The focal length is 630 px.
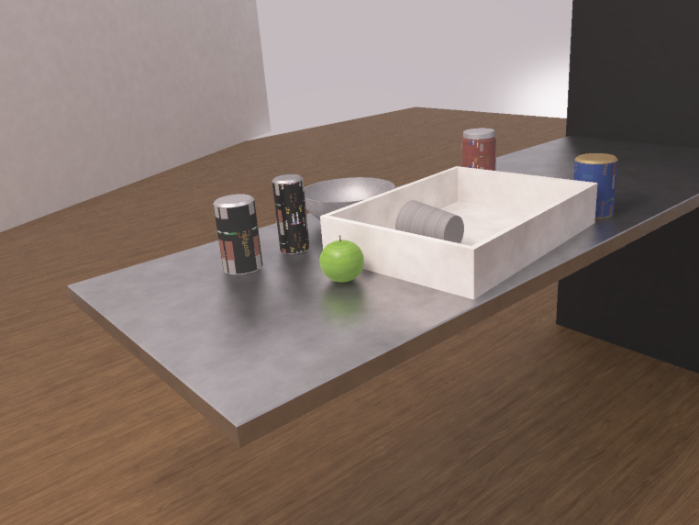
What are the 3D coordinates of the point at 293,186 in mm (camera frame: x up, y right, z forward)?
(127, -95, 1058)

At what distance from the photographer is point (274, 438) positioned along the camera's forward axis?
65.81 inches

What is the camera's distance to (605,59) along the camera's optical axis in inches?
69.16

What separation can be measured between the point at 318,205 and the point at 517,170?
61.7 cm

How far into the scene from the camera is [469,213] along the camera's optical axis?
4.095 feet

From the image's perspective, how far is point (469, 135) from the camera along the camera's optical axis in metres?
1.472

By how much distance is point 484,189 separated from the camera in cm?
127.8

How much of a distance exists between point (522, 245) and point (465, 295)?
0.140 metres

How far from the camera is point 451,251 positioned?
0.885 metres

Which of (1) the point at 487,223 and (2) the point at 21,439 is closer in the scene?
(1) the point at 487,223

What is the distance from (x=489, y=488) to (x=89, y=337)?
1564mm

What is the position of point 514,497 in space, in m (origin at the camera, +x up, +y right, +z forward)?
(-0.524, 0.368, 1.410)

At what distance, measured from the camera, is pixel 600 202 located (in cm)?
115.0

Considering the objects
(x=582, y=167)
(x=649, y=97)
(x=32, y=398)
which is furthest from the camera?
(x=32, y=398)

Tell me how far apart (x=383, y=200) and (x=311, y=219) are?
20.1 cm

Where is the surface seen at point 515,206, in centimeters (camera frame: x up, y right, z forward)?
(11.1, 32.8, 124.0)

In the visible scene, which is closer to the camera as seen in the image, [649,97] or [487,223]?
[487,223]

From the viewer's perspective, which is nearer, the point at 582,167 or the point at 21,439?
the point at 582,167

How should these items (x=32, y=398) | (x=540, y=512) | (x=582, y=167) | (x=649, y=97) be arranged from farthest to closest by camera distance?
(x=32, y=398), (x=649, y=97), (x=540, y=512), (x=582, y=167)

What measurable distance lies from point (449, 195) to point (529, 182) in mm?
171

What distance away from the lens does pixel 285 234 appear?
1089mm

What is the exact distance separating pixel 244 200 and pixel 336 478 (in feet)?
2.650

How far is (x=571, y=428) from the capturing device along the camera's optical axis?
1622 millimetres
